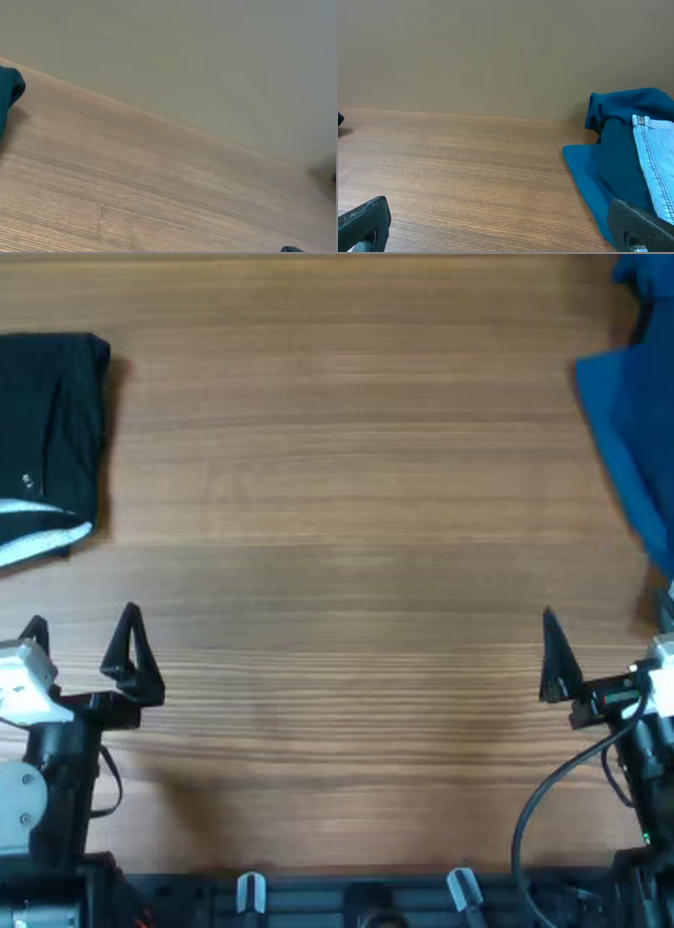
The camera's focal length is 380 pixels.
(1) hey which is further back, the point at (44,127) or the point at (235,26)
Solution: point at (235,26)
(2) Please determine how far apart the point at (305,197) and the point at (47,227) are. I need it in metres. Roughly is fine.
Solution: 0.47
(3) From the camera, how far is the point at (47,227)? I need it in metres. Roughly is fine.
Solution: 0.32
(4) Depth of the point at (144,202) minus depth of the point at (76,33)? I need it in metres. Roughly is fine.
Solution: -0.14
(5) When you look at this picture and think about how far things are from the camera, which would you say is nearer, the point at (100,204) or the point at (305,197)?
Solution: point at (100,204)
